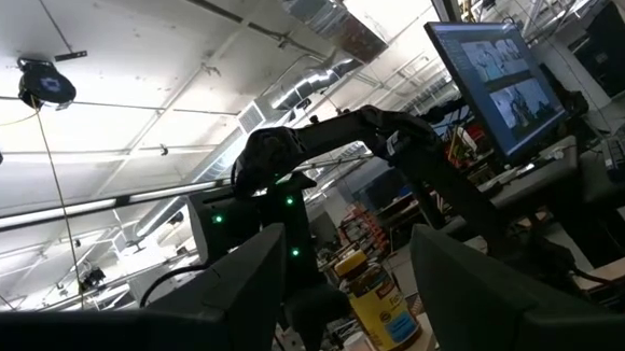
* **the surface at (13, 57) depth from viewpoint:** 206 cm.
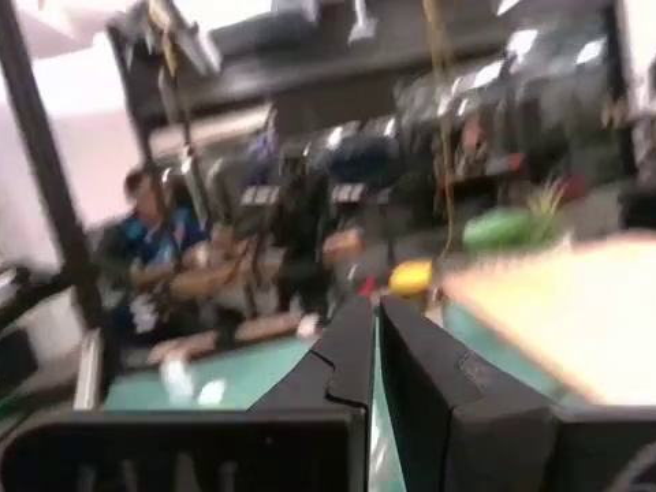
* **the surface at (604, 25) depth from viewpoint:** 392 cm.
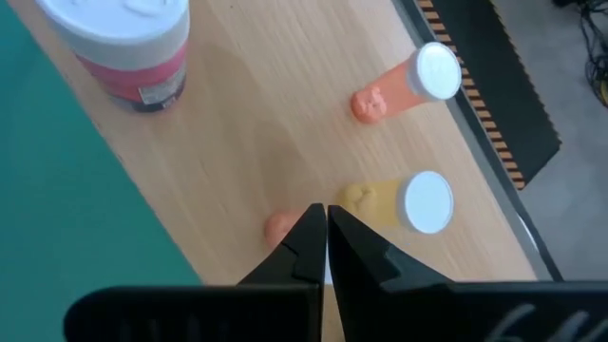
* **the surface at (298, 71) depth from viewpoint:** 18 cm.
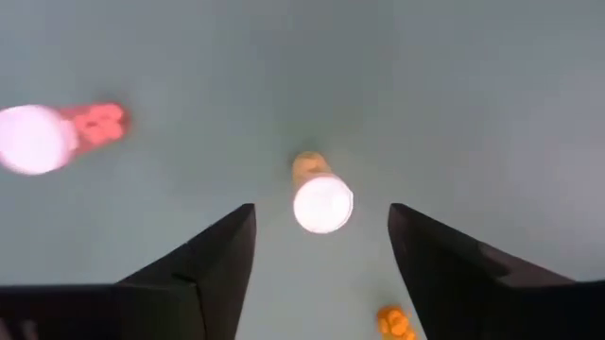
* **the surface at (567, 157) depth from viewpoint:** 18 cm.
